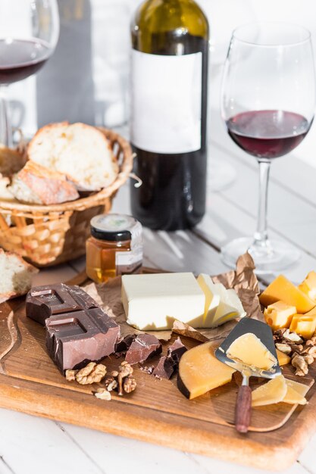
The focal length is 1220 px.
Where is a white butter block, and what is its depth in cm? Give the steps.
Pixel: (162, 300)
Edge pixels: (122, 298), (204, 302)
Size in pixels = sqrt((204 - 122)^2 + (302 - 298)^2) = 82 px
Real size ≈ 8.7 cm
Depth = focal length * real size / size in pixels = 1220 * 8.7 / 82 = 129.4 cm
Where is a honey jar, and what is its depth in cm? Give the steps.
Pixel: (114, 247)
Edge pixels: (101, 282), (125, 215)
Size in pixels = sqrt((125 - 101)^2 + (282 - 215)^2) = 71 px
Real size ≈ 8.2 cm
Depth = focal length * real size / size in pixels = 1220 * 8.2 / 71 = 140.9 cm
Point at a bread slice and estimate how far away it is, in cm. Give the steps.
Pixel: (75, 154)
Edge pixels: (35, 135), (117, 173)
Size in pixels = sqrt((117 - 35)^2 + (173 - 135)^2) = 90 px
Real size ≈ 10.9 cm
Depth = focal length * real size / size in pixels = 1220 * 10.9 / 90 = 147.8 cm
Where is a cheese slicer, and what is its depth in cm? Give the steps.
Pixel: (248, 362)
Edge pixels: (242, 431), (253, 319)
Size in pixels = sqrt((253 - 242)^2 + (431 - 319)^2) = 113 px
Real size ≈ 11.3 cm
Depth = focal length * real size / size in pixels = 1220 * 11.3 / 113 = 122.0 cm
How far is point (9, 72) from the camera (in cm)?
152.8
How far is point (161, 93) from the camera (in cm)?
145.5
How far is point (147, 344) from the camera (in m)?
1.253
